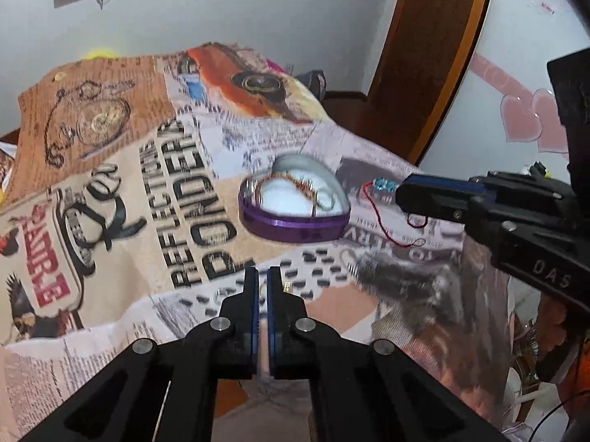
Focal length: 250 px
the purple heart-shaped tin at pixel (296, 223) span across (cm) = 10
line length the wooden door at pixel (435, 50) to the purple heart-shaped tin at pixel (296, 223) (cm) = 190
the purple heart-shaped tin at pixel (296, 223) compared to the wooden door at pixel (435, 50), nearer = purple heart-shaped tin
